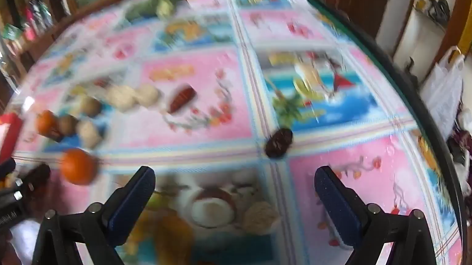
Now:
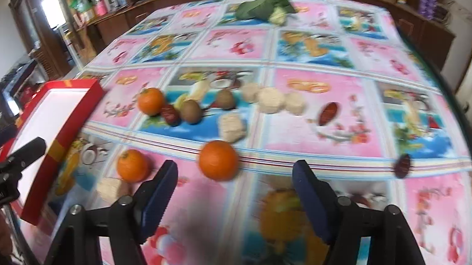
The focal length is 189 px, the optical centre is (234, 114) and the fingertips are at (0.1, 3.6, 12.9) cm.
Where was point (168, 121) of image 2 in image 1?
[54, 138]
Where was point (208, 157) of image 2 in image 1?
[65, 166]
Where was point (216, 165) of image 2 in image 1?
[72, 172]
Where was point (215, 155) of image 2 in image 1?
[70, 163]
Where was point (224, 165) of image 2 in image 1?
[78, 171]
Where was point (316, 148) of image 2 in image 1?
[165, 139]
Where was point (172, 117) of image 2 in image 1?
[56, 133]
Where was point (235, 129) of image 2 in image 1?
[90, 135]
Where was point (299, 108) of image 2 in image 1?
[148, 100]
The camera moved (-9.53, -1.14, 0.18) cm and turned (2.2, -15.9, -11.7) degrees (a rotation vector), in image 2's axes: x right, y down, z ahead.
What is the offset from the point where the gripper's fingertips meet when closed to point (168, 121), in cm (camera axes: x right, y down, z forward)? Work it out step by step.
Match in image 1: (54, 138)
Lens distortion: too large to triangulate
Depth ≈ 19.7 cm
Right of the camera ≈ -7.2 cm
Down from the camera ≈ 0.7 cm
From the fingertips = (right, down, depth) - fingertips = (-7.2, 0.7, 19.7) - (0.1, 3.6, 12.9) = (-7.3, -2.9, 6.8) cm
Between the fingers? no
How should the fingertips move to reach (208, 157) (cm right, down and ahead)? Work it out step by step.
Match in image 1: (65, 166)
Lens distortion: too large to triangulate
Depth ≈ 13.9 cm
Right of the camera = (x - centre x) * depth / focal length = (208 - 234) * 13.9 / 189 = -1.9 cm
Down from the camera = (y - centre y) * depth / focal length = (157 - 114) * 13.9 / 189 = 3.2 cm
From the fingertips = (right, down, depth) - fingertips = (-1.9, 3.2, 13.9) - (0.1, 3.6, 12.9) = (-2.0, -0.4, 1.0) cm
Between the fingers? maybe
